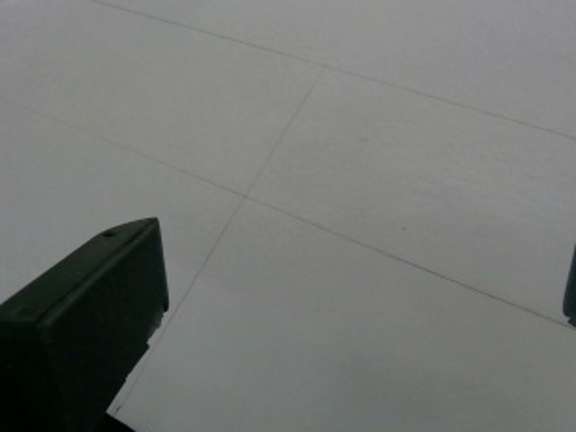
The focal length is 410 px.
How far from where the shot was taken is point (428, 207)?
18.5 cm

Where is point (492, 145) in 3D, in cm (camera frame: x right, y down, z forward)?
(10.2, -3.5, 19.3)

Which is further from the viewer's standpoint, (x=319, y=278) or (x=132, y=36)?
(x=132, y=36)

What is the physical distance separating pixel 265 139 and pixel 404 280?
10.2 centimetres

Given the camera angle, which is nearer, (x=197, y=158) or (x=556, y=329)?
(x=556, y=329)

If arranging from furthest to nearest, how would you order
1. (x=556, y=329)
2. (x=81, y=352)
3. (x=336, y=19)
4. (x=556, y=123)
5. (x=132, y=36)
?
1. (x=132, y=36)
2. (x=336, y=19)
3. (x=556, y=123)
4. (x=556, y=329)
5. (x=81, y=352)

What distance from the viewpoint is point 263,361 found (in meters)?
0.169

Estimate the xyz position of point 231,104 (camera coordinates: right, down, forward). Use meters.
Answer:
(-0.031, -0.063, 0.232)

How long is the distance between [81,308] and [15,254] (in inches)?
6.89

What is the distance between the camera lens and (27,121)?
9.87 inches

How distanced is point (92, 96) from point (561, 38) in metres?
0.273

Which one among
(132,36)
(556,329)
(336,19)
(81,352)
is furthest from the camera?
(132,36)

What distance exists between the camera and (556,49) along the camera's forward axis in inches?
8.33

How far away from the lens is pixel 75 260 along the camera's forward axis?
0.262 feet

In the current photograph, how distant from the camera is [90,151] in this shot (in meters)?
0.233

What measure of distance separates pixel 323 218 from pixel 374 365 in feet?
0.225

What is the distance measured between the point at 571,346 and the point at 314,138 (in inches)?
5.82

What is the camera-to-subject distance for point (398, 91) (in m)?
0.217

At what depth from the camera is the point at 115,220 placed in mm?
211

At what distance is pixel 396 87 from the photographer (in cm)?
21.8

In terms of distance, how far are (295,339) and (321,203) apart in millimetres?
64

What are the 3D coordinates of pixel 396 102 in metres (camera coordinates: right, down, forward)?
(0.059, -0.061, 0.214)

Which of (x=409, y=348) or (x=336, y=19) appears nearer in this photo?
(x=409, y=348)
